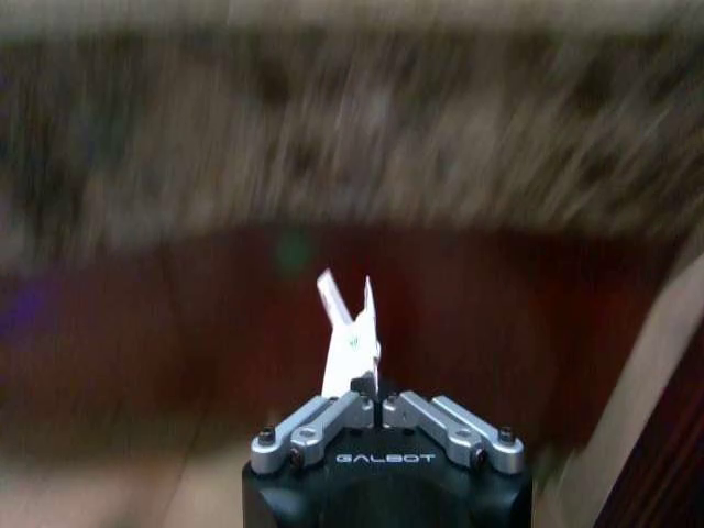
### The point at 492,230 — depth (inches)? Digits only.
20.1

